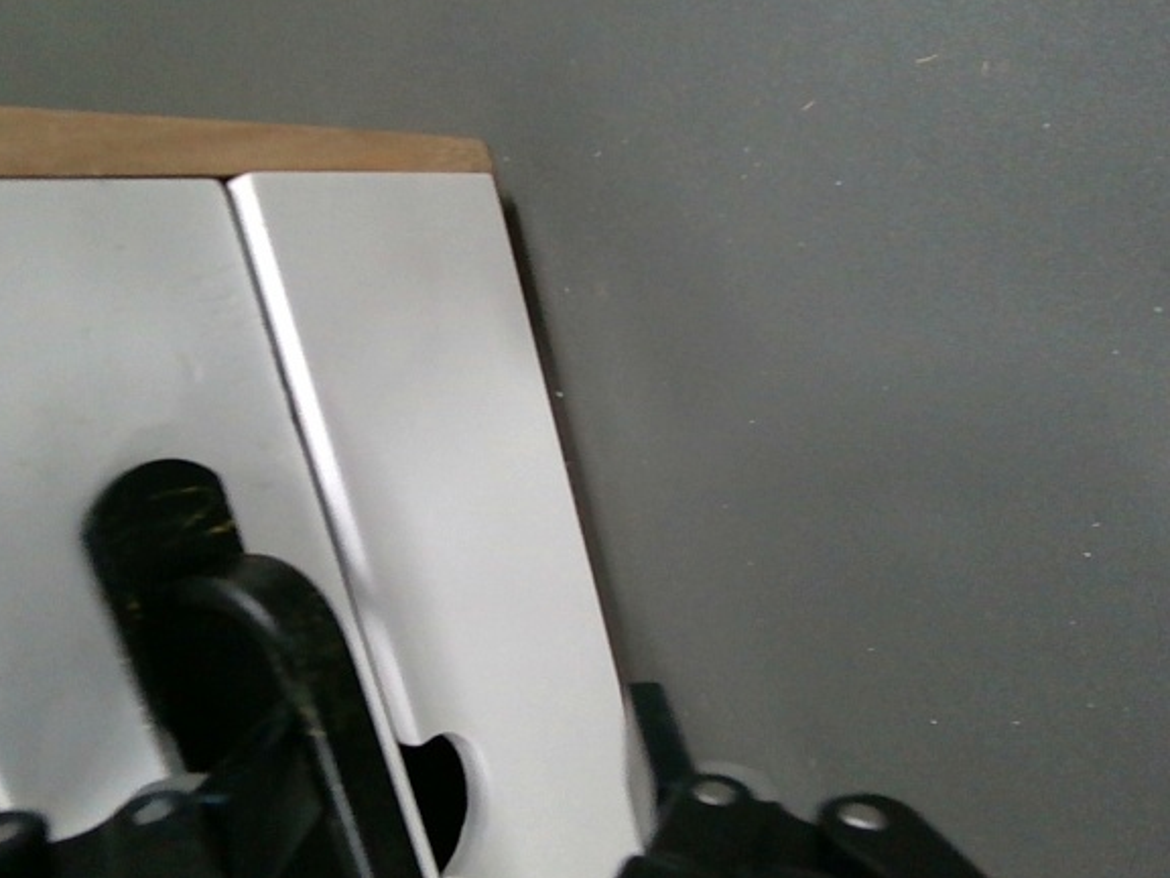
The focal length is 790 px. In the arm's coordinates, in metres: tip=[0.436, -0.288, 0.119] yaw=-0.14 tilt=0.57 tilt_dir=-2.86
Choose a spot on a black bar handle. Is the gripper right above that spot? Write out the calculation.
Black bar handle: at (254, 653)
Spot straight below the gripper: (685, 537)
Gap right in the image ≈ -0.028 m
Gap up in the image ≈ 0.031 m, after correcting for the viewing angle (in raw pixels, the point is below the landing spot)
Image right, in the arm's axes = (cos(yaw), sin(yaw)) = (cos(-0.14), sin(-0.14)) = (0.990, -0.140)
Image up, in the arm's axes = (-sin(yaw), cos(yaw)) = (0.140, 0.990)
Move = gap right × image right + gap up × image up = -0.028 × (0.990, -0.140) + 0.031 × (0.140, 0.990) = (-0.023, 0.035) m
Target = tip + move = (0.436, -0.288) + (-0.023, 0.035) = (0.413, -0.253) m
Length of the move = √((-0.023)² + 0.035²) = 0.042 m
Lined up (within 0.02 m)? 0.042 ≥ 0.02, so no
